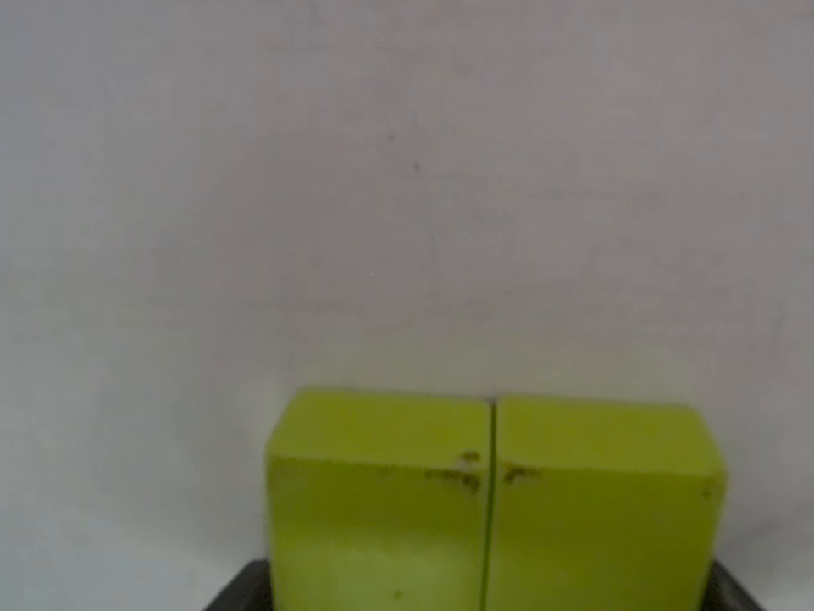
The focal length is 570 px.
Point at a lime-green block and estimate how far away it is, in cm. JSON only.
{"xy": [608, 480], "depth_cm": 7.2}
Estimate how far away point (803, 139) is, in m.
0.071
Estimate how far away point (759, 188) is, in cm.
7.3
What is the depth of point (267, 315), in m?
0.082
